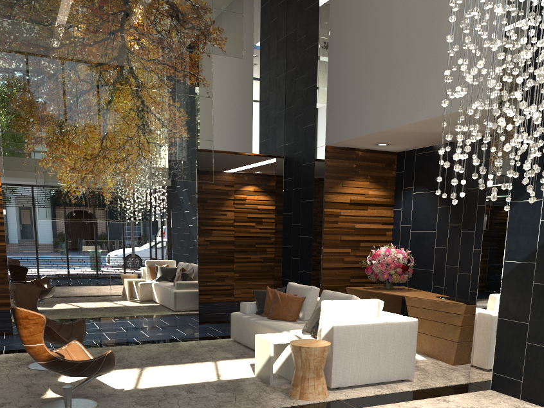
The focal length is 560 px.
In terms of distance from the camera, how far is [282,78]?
9.92 m

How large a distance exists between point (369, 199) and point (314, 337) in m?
3.62

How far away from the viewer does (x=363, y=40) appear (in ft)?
26.0

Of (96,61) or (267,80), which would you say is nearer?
(96,61)

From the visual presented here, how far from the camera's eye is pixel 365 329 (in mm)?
5364

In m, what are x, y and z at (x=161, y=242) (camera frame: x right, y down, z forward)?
(-1.74, 0.61, 8.91)

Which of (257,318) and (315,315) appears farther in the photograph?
(257,318)

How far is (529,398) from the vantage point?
4.92 m

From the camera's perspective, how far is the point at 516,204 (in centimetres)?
535

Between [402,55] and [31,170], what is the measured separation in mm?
4719

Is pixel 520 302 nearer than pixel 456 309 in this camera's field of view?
Yes

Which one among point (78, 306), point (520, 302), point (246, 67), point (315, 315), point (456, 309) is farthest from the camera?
point (246, 67)

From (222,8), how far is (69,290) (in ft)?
14.8

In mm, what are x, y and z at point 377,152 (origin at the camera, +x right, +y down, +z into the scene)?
(1622, -757, 9012)

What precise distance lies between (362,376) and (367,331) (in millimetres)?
460

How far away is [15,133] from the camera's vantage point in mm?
7296

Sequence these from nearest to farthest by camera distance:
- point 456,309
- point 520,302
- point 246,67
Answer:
1. point 520,302
2. point 456,309
3. point 246,67

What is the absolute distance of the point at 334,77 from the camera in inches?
336

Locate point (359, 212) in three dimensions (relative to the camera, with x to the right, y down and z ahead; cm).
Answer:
(136, 13, 887)

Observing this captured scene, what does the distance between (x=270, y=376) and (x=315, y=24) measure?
18.6 ft

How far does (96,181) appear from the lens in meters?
7.66

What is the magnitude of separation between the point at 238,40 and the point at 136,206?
2.75m

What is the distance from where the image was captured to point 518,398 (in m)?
5.02
